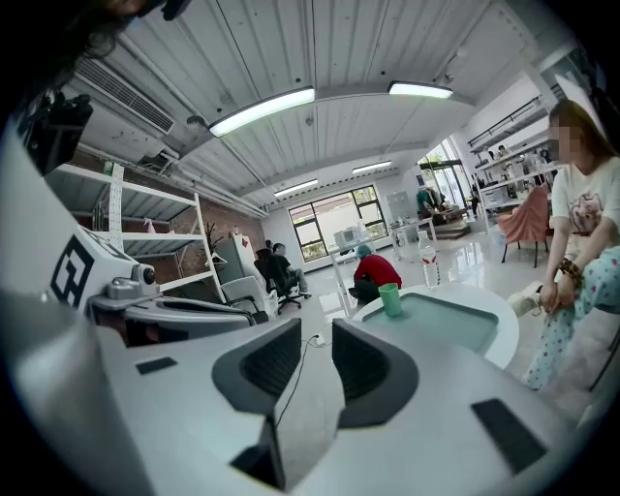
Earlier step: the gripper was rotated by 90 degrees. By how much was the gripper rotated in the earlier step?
The gripper was rotated by 90 degrees.
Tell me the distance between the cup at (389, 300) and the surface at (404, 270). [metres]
About 2.53 m.
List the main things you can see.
I can see gripper jaws, a green cup, a clear bottle, a tray, a white table, shelves, chairs, ceiling lights and several people.
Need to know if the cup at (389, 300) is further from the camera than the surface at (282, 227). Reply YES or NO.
NO.
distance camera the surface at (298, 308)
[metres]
About 2.40 m.
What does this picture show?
A wide-angle view past a gripper's jaws shows a bright room with white shelves, a round-edged table and several people sitting or crouching.
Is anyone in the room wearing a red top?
Yes, a crouching person is.
